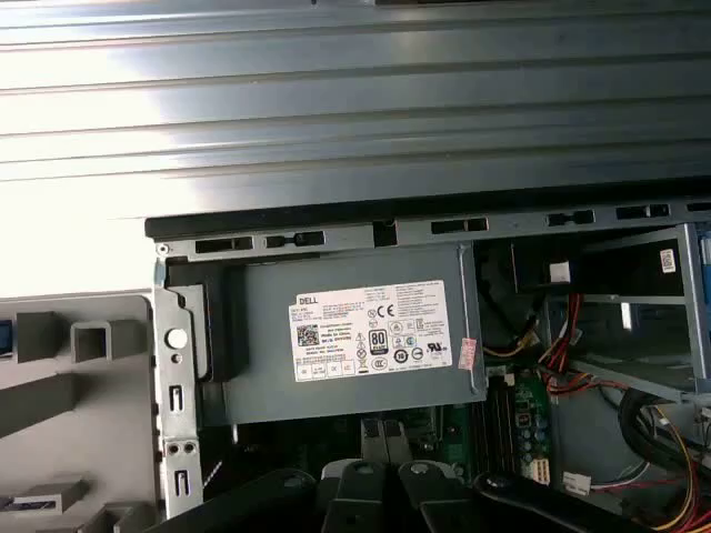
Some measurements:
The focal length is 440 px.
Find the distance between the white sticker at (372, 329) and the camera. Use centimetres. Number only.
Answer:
22
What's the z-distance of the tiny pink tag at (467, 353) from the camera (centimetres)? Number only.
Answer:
22
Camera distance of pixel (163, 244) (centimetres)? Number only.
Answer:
20
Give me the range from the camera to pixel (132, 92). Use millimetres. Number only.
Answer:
379
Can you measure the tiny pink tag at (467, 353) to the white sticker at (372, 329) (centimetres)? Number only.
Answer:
5
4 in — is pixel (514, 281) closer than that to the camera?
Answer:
No
